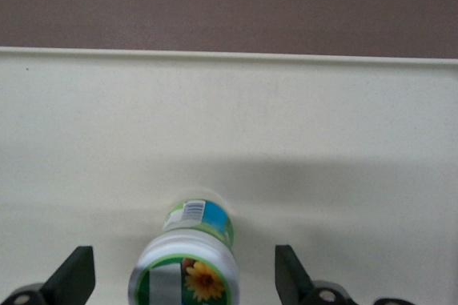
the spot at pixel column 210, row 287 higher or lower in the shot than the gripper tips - Lower.
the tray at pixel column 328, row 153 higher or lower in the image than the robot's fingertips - Higher.
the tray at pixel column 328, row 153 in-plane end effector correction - 3.8 inches right, then 1.4 inches up.
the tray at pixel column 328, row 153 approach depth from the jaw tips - 2.7 inches.
